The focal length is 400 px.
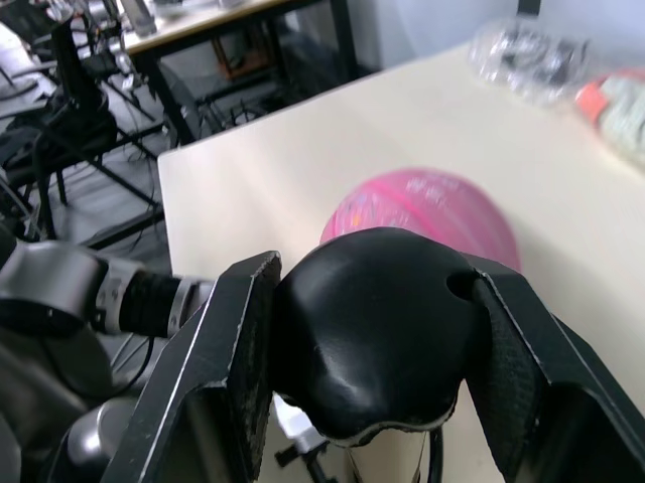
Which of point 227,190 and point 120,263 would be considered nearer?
point 120,263

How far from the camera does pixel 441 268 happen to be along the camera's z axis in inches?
3.19

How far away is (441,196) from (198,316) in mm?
261

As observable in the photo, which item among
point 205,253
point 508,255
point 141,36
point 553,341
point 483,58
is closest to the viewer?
point 553,341

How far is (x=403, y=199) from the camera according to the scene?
30.5 cm

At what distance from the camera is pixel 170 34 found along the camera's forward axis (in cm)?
132.0

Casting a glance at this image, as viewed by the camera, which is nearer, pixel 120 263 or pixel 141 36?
pixel 120 263

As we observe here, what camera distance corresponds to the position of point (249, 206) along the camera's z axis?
62.7 centimetres

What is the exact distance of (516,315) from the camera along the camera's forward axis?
2.64 inches

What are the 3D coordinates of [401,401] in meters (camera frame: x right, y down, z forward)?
(0.013, 0.028, 0.066)

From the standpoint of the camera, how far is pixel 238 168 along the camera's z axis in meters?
0.71

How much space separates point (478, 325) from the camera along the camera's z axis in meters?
0.07

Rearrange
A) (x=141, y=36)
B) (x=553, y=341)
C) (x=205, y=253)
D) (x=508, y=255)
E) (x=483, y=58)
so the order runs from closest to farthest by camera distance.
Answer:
(x=553, y=341)
(x=508, y=255)
(x=205, y=253)
(x=483, y=58)
(x=141, y=36)

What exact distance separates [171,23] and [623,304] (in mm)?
1537

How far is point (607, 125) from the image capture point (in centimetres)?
52.5

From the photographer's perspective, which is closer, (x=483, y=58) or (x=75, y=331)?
(x=75, y=331)

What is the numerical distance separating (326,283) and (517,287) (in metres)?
0.04

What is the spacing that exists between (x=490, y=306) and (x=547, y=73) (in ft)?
2.30

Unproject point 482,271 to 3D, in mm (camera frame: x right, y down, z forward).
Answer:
(32, 7, 79)

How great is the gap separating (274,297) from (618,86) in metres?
0.65

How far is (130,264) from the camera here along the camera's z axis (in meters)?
0.36

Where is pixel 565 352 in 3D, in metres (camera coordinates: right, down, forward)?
(0.038, 0.018, 0.061)

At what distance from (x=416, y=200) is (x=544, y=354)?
0.25 meters
